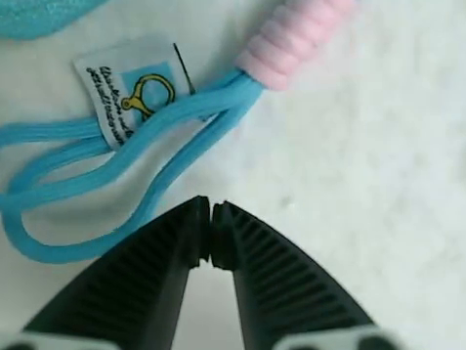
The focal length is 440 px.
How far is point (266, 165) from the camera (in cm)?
14.1
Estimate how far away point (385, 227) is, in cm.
15.0
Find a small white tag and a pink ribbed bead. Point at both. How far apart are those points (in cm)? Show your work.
Small white tag: pixel (132, 78), depth ≈ 13.1 cm
Pink ribbed bead: pixel (303, 22), depth ≈ 11.9 cm
Offset in the image plane ≈ 5.1 cm
Depth offset = 13.1 - 11.9 = 1.2 cm
Straight-line distance = sqrt(offset in the image plane^2 + depth offset^2) = sqrt(5.1^2 + 1.2^2) = 5.2 cm
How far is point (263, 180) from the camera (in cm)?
14.3
